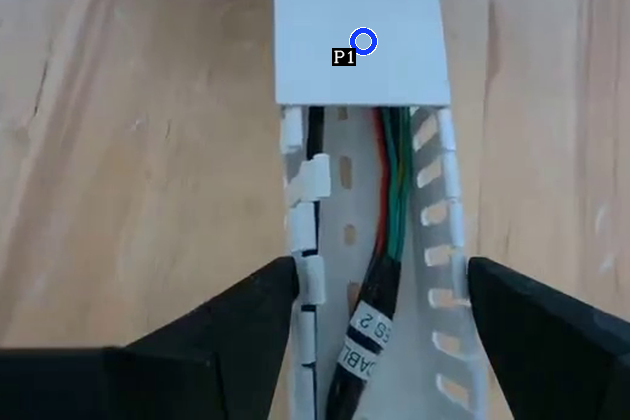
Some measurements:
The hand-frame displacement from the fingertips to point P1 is 0.2 cm left, 6.1 cm up and 1.9 cm forward.
